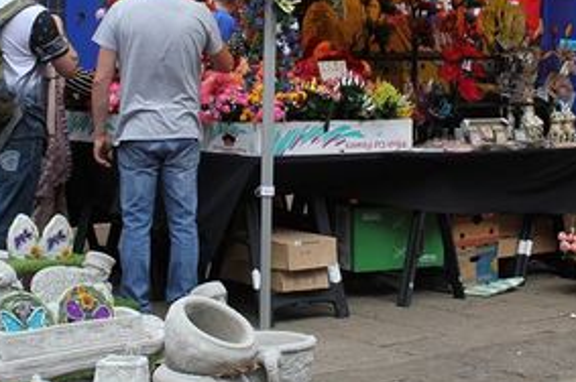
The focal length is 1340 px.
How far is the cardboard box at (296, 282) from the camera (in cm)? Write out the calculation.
Opposite edges: (272, 282), (328, 280)
True span ≈ 28.9 cm
Span in pixels = √((328 - 272)² + (282 - 280)²) = 56 px
Distance = focal length · true span / span in pixels = 1340 · 28.9 / 56 = 691.5 cm
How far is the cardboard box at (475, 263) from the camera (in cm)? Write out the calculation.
Opposite edges: (458, 263), (498, 263)
True span ≈ 23.9 cm
Span in pixels = 498 - 458 = 40 px
Distance = focal length · true span / span in pixels = 1340 · 23.9 / 40 = 800.6 cm
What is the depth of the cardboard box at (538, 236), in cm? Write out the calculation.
Opposite edges: (498, 237), (557, 237)
True span ≈ 36.1 cm
Span in pixels = 557 - 498 = 59 px
Distance = focal length · true span / span in pixels = 1340 · 36.1 / 59 = 819.9 cm
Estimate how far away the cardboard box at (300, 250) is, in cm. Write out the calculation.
Opposite edges: (271, 249), (337, 251)
True span ≈ 33.6 cm
Span in pixels = √((337 - 271)² + (251 - 249)²) = 66 px
Distance = focal length · true span / span in pixels = 1340 · 33.6 / 66 = 682.2 cm
